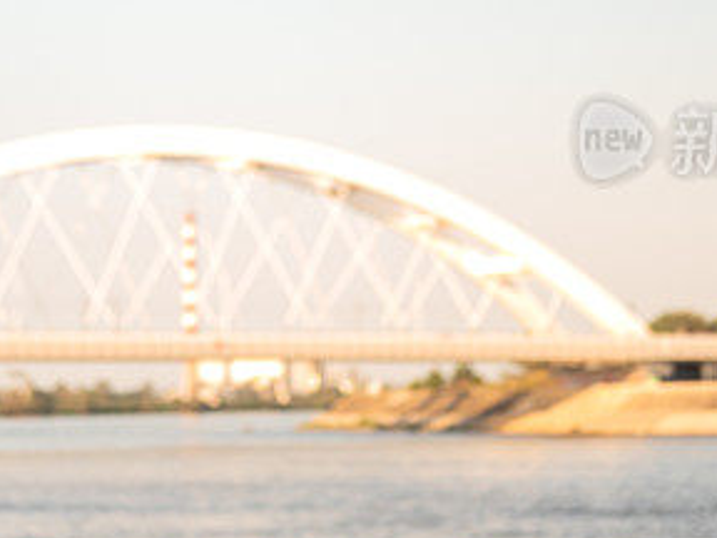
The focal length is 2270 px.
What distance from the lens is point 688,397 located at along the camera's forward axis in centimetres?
8031

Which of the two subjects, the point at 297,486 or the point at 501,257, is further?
the point at 501,257

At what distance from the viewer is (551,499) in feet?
126

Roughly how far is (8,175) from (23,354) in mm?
5775

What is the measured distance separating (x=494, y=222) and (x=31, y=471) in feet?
72.3

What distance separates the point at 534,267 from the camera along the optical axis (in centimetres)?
7371

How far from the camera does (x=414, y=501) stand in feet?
123

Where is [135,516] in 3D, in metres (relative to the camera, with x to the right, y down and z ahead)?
(-3.27, 3.64, 33.51)

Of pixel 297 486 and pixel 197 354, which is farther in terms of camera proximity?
pixel 197 354

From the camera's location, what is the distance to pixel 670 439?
266ft

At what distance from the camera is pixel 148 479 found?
1954 inches

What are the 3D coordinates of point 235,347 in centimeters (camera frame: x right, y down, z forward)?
(-343, 219, 6351)

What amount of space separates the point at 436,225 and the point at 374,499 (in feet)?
110

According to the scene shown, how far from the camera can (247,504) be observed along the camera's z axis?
37405 millimetres

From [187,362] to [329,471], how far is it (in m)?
12.6

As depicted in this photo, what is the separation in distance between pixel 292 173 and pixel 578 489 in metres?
26.7

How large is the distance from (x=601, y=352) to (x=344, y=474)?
86.5 feet

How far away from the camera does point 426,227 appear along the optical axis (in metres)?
71.7

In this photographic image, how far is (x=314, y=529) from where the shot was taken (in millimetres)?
29684

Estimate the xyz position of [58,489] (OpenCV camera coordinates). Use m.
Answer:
(-5.86, 4.32, 44.42)
